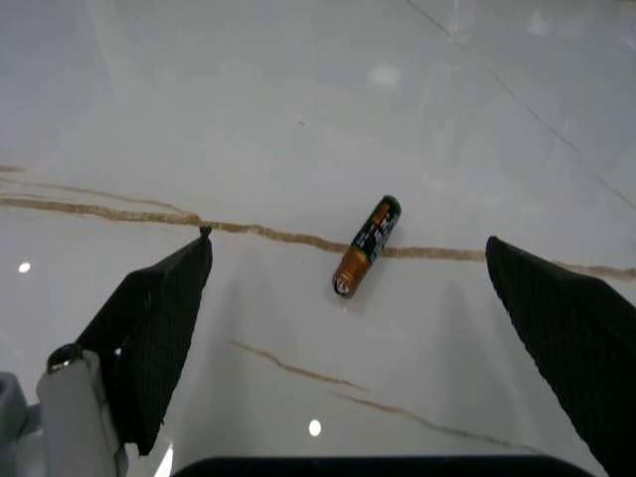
### So how far away from us is the small battery at (366, 245) in this picture? Answer in a sentence.
From the lens, the small battery at (366, 245) is about 13.0 centimetres away.

### So how far away from us is the spot at (521, 77) in this picture? Answer in a sentence.
From the lens, the spot at (521, 77) is about 22.3 centimetres away.

### So how far away from us is the spot at (323, 339) in this picture? Answer in a sentence.
From the lens, the spot at (323, 339) is about 11.9 centimetres away.

### So how far away from us is the spot at (79, 323) in this picture? Answer in a sentence.
From the lens, the spot at (79, 323) is about 12.4 centimetres away.

